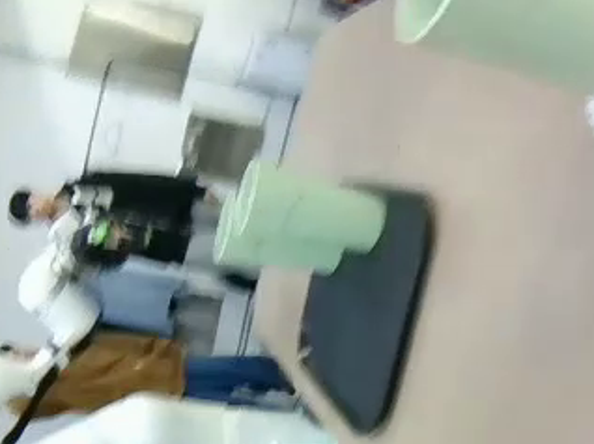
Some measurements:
Depth estimate for the point at [221, 103], please. (Unit: m)
Answer:
4.56 m.
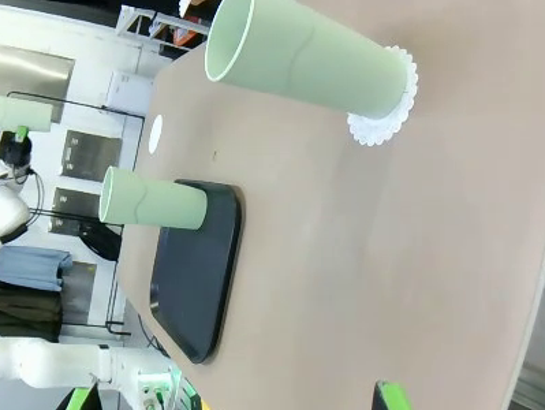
Depth estimate for the point at [302, 207], please. (Unit: m)
Answer:
0.54 m.
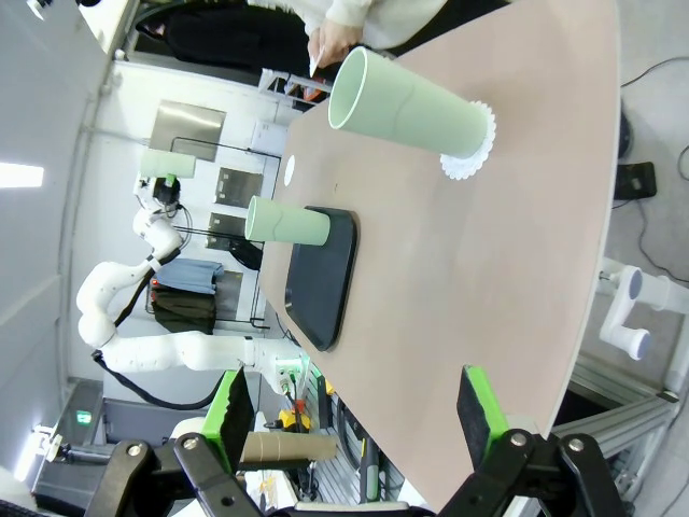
Depth estimate for the point at [345, 425], please. (Unit: m)
Answer:
0.91 m.
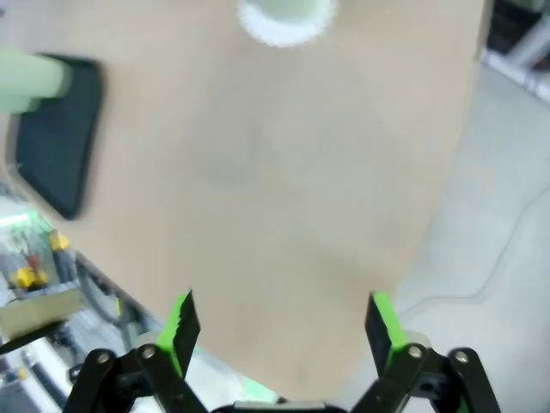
Depth estimate for the point at [499, 144], please. (Unit: m)
Answer:
0.91 m.
